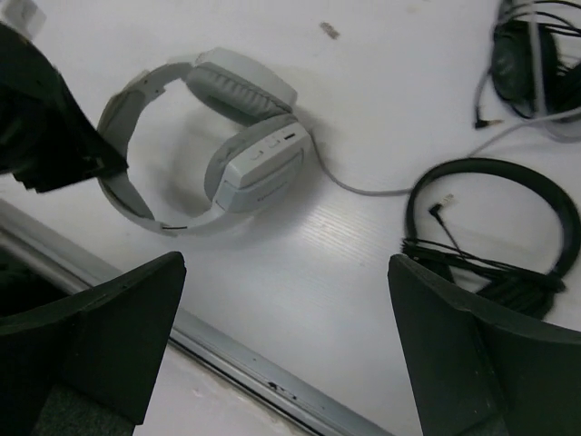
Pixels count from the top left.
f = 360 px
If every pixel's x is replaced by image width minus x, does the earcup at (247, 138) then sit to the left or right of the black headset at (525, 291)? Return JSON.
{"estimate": "right"}
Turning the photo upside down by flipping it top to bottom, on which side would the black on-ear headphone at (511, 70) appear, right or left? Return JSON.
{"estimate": "right"}
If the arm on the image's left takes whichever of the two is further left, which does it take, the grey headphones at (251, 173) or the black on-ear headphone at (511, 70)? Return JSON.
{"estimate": "the grey headphones"}
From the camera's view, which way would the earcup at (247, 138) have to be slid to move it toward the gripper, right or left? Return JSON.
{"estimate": "right"}
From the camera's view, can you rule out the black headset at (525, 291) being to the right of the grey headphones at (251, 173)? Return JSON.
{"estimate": "no"}
